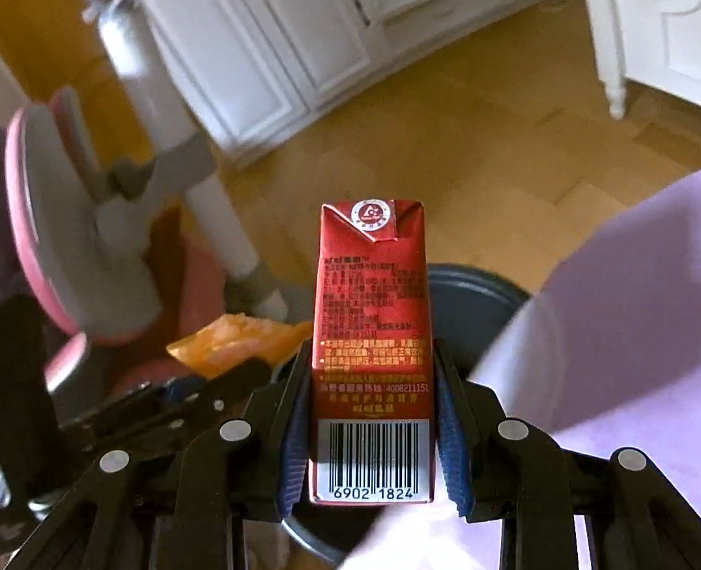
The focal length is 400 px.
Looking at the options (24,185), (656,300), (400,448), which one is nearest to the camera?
(400,448)

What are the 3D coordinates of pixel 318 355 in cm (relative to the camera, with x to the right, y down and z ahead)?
(-0.8, 1.9, 10.7)

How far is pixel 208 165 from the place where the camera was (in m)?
0.637

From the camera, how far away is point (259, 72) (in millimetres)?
1607

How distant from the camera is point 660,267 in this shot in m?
0.170

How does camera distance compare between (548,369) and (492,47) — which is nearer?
(548,369)

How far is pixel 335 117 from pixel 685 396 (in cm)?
185.0

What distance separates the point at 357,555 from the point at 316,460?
10.8cm

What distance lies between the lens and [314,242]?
4.118 feet

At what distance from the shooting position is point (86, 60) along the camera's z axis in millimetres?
1995

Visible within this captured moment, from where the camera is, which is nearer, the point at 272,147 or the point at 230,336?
the point at 230,336

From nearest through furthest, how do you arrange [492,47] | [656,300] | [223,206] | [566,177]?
[656,300] < [223,206] < [566,177] < [492,47]

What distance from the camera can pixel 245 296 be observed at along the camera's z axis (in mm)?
804

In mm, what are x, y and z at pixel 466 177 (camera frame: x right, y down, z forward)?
(342, -314, 1129)

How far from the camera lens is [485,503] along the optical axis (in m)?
0.062

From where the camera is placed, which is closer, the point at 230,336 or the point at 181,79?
the point at 230,336

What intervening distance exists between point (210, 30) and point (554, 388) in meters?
1.809

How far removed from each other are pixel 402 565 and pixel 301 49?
1897mm

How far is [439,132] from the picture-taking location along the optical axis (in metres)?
1.336

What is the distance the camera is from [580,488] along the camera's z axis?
62 mm

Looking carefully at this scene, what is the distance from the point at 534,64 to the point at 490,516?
177.7 cm

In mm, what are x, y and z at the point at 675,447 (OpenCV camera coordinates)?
(138, 74, 122)
